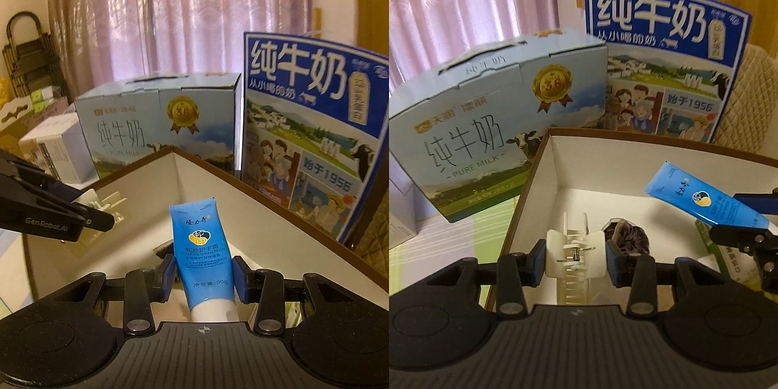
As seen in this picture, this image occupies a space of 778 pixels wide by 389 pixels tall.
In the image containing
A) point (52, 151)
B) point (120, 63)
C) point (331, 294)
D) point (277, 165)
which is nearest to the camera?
point (331, 294)

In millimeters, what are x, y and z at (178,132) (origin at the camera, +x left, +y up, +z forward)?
(25, 93, 325)

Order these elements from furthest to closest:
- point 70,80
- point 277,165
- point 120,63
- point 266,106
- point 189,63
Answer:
point 70,80 → point 120,63 → point 189,63 → point 277,165 → point 266,106

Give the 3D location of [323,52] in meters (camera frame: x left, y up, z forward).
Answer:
(-0.142, 0.163, 0.185)

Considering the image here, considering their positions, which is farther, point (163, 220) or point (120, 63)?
point (120, 63)

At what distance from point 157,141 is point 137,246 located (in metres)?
0.17

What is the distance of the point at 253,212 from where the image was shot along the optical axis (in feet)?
0.81

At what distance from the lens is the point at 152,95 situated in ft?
0.96

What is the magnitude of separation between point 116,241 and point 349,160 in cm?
35.0

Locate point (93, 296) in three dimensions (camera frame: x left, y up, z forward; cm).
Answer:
(3.7, -3.6, 6.9)

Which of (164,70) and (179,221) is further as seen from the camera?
(164,70)

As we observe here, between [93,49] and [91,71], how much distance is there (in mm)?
173

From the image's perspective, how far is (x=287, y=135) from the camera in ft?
0.95

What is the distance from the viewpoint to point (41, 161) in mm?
458

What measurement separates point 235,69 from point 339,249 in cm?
118.1

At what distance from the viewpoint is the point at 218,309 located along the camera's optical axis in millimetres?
108

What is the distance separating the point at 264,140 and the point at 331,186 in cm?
12.6

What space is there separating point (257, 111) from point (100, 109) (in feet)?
0.82

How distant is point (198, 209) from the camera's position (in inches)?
7.40

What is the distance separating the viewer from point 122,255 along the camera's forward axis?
0.33 meters

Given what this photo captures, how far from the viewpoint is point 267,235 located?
24.5 centimetres

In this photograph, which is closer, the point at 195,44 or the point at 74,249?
the point at 74,249

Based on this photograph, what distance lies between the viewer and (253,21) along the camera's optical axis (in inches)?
33.31
